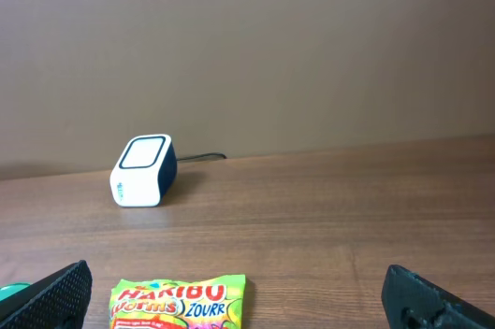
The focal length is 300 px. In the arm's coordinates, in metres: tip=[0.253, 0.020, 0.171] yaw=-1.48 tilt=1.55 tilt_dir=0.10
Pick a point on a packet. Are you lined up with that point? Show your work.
Packet: pixel (161, 307)
Spot straight below the gripper: below the picture
Error right in the picture ≈ -0.093 m
Error up in the picture ≈ 0.123 m
Picture right, in the arm's axes = (cos(yaw), sin(yaw)) = (cos(-1.48), sin(-1.48)) = (0.091, -0.996)
Picture up, in the arm's axes = (-sin(yaw), cos(yaw)) = (0.996, 0.091)
Move = error right * picture right + error up * picture up = -0.093 * (0.091, -0.996) + 0.123 * (0.996, 0.091) = (0.114, 0.104) m
New position = tip + move = (0.253, 0.020) + (0.114, 0.104) = (0.367, 0.124) m
Distance to move = sqrt(0.114^2 + 0.104^2) = 0.154 m
Lined up (within 0.02 m)? 0.154 >= 0.02, so no
